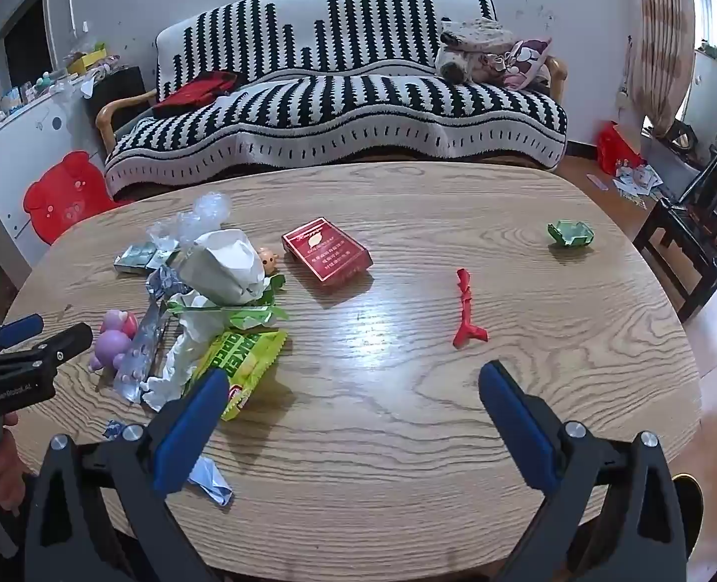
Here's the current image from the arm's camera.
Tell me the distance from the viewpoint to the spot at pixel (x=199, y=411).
3.3 in
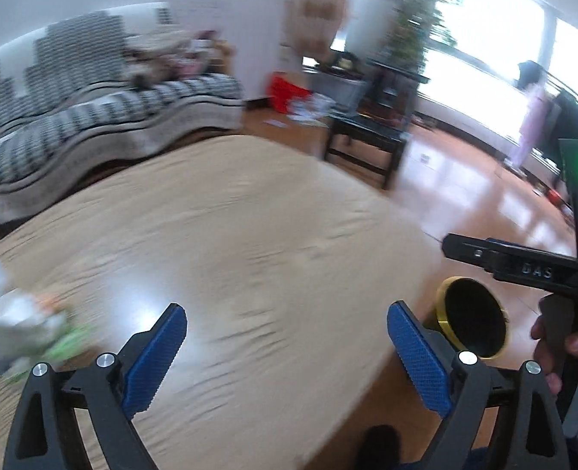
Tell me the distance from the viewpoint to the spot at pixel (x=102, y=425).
1.5 in
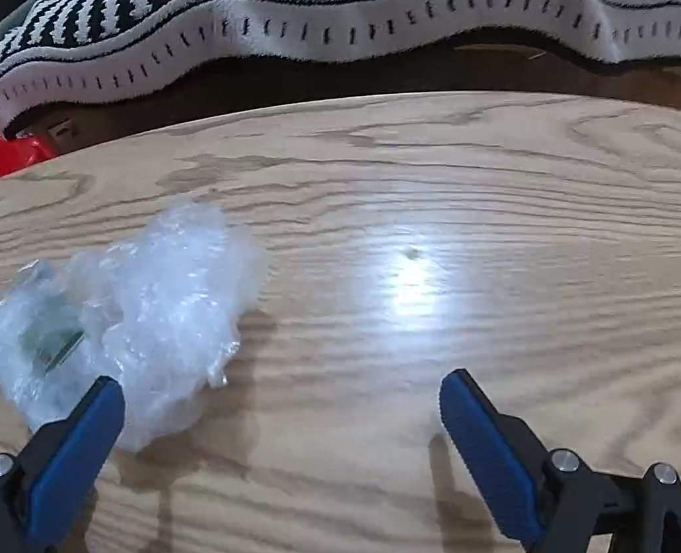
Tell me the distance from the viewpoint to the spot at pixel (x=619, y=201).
6.8 in
